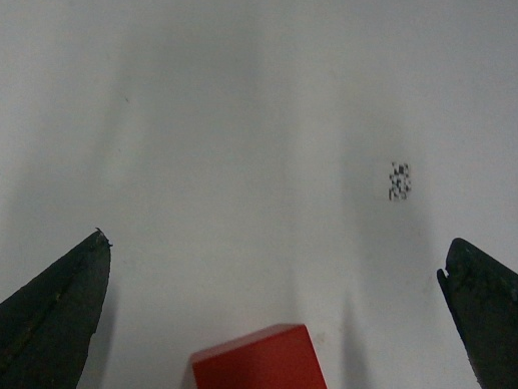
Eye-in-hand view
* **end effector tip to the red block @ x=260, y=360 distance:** 1.7 in
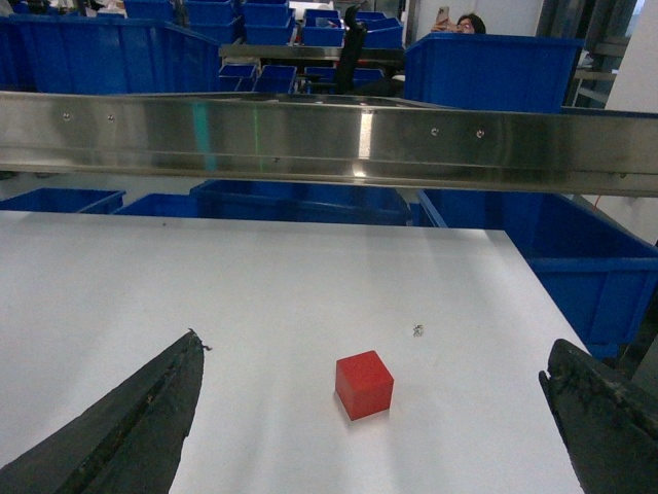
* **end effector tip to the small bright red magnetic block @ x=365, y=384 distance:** 8.9 in
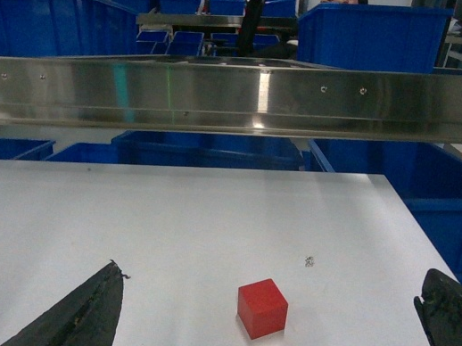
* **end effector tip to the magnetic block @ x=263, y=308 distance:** 8.9 in
